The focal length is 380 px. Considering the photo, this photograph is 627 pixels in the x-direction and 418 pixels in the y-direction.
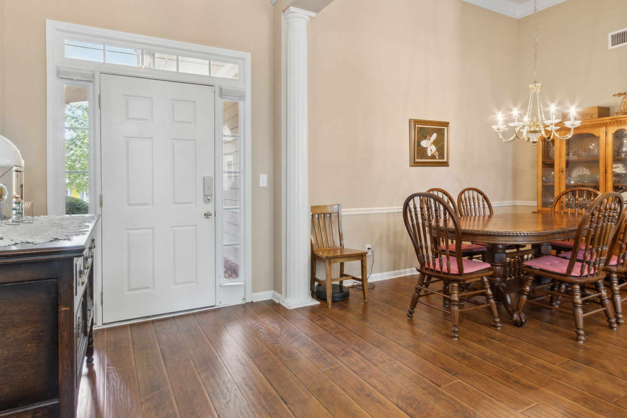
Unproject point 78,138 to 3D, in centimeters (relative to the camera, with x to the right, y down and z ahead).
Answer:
(-182, -55, 291)

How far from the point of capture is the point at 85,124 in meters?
2.93

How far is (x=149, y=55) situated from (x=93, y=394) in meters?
2.50

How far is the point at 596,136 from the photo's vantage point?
174 inches

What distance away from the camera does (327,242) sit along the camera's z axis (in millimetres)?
3920

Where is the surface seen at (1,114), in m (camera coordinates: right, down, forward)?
(-2.12, -0.64, 2.56)

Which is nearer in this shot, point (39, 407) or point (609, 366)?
point (39, 407)

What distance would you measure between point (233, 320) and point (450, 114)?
3682 mm

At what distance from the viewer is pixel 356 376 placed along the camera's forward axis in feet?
7.44

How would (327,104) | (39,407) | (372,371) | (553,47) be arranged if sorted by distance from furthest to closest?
(553,47) > (327,104) > (372,371) > (39,407)

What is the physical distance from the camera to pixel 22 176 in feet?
8.31

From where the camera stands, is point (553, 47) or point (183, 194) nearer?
point (183, 194)

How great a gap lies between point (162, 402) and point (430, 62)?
4512mm

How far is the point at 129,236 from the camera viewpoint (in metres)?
3.10

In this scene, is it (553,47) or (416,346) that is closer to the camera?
(416,346)

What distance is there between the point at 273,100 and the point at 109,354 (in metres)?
2.49

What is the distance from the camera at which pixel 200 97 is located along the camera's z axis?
3302mm

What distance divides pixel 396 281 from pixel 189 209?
245 cm

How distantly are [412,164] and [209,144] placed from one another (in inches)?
96.8

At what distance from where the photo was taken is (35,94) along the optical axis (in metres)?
2.73

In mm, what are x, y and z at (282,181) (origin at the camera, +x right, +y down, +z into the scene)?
(-287, -262, 3551)

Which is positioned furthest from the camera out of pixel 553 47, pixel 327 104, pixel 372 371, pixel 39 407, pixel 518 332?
pixel 553 47

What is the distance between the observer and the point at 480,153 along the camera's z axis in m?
5.23
